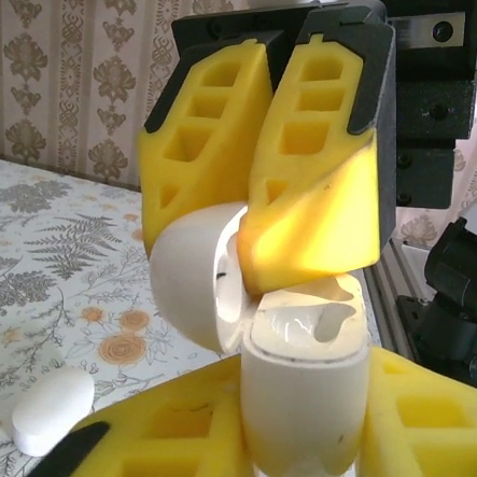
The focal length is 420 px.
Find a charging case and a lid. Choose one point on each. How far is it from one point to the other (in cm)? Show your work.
Charging case: pixel (305, 414), depth ≈ 5.8 cm
Lid: pixel (192, 284), depth ≈ 7.0 cm
Offset across the image ≈ 2.5 cm
Depth offset = 7.0 − 5.8 = 1.2 cm
Distance = √(offset across the image² + depth offset²) = √(2.5² + 1.2²) = 2.8 cm
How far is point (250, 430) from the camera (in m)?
0.06
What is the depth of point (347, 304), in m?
0.07
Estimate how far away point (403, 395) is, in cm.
6.8
